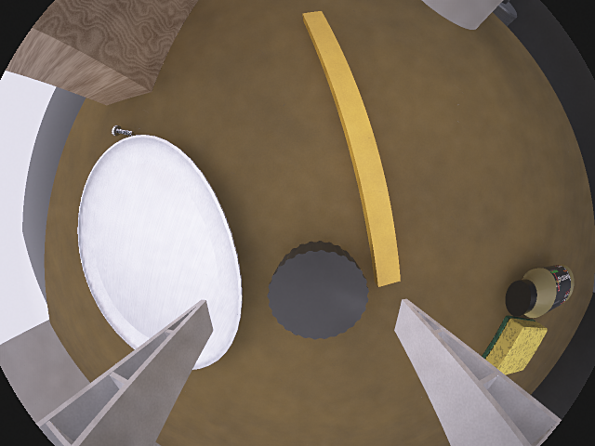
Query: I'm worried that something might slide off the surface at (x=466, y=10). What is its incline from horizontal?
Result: Roughly 90°
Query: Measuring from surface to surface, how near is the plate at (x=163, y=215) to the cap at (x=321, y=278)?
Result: Roughly 1.8 cm
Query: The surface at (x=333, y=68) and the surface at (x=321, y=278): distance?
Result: Roughly 12.1 cm
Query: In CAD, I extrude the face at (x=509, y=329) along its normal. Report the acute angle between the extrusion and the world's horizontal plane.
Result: Roughly 2°
